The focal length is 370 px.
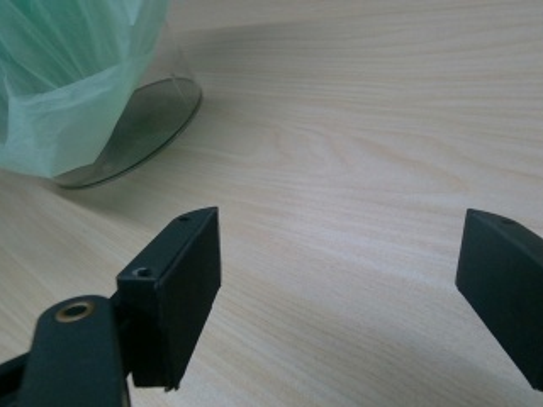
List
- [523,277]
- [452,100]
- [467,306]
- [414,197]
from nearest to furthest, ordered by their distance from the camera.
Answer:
[523,277] < [467,306] < [414,197] < [452,100]

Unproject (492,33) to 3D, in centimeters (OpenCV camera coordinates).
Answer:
(13.6, -10.5, 21.5)

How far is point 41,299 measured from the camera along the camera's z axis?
213 mm

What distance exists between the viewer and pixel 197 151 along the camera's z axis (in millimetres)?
254

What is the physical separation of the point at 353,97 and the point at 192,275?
18.0 cm

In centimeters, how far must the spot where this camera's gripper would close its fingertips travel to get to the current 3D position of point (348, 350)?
4.7

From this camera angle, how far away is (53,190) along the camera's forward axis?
0.980 feet

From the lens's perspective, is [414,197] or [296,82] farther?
[296,82]

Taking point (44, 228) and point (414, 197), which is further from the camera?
point (44, 228)

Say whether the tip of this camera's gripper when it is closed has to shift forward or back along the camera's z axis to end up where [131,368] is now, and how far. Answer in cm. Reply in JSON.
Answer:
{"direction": "back", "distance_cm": 4.1}

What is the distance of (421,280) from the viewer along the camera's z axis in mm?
131

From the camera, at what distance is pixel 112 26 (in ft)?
0.676

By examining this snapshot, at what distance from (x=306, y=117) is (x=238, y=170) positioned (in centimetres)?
5.5

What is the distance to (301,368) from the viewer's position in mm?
128

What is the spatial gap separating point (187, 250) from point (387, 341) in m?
0.081

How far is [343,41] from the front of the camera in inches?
11.10

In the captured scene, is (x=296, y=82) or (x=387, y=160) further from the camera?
(x=296, y=82)

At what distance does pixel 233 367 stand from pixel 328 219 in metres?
0.074

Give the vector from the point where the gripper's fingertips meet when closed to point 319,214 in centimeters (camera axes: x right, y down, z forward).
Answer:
(0.5, -0.1, 6.2)

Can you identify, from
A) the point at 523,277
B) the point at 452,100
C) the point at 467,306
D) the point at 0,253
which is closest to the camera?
the point at 523,277

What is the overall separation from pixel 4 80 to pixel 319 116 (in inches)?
6.67

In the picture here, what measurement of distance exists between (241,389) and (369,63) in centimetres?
21.2

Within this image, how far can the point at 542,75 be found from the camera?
0.575 feet

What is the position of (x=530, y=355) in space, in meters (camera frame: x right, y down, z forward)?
(0.051, 0.030, 0.068)

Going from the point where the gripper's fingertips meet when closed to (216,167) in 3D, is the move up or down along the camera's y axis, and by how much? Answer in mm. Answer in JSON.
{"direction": "up", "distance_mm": 29}

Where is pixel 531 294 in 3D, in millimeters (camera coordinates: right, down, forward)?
(51, 18, 67)

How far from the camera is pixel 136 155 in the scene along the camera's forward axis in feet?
0.910
